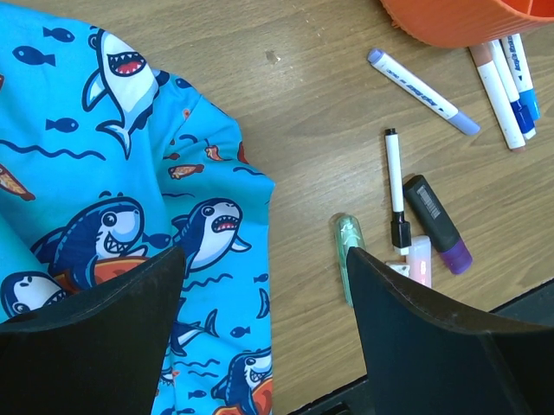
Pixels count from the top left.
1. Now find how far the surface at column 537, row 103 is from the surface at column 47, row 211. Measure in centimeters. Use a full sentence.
The distance of the surface at column 47, row 211 from the surface at column 537, row 103 is about 40.1 centimeters.
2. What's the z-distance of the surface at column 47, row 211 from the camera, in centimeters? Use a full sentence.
In camera coordinates, the surface at column 47, row 211 has a depth of 19.1 centimeters.
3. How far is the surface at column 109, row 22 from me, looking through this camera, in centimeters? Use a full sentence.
The distance from the camera to the surface at column 109, row 22 is 21.6 centimeters.
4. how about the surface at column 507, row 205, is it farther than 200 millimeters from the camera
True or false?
true
